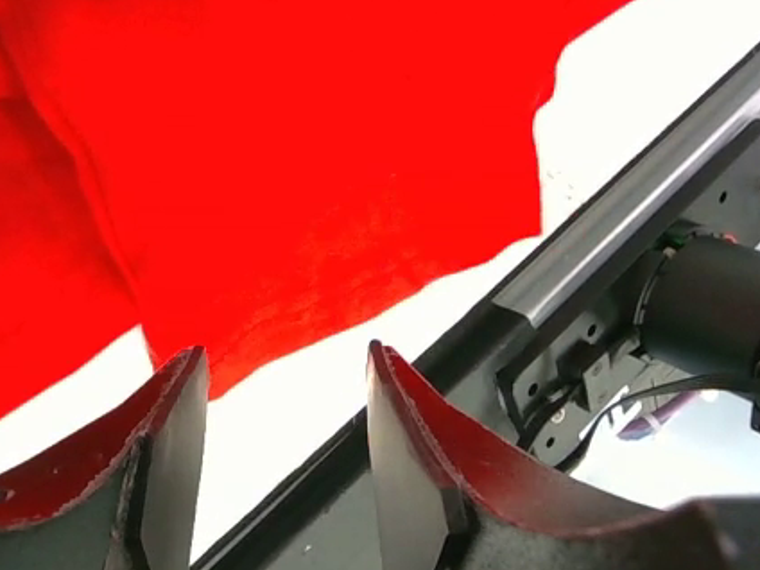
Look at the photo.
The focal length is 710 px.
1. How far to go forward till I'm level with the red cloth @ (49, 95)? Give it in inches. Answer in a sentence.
The remaining forward travel before the fingers are even with the red cloth @ (49, 95) is 2.0 in.
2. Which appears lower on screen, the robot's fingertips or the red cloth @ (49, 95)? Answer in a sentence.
The robot's fingertips are lower in the picture.
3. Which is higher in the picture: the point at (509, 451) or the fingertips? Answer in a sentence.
In the picture, the fingertips appear higher than the point at (509, 451).
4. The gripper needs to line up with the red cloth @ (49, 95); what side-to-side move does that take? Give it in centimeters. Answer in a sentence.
Taken left-right from the claw, the red cloth @ (49, 95) is located 5.2 cm to the left.
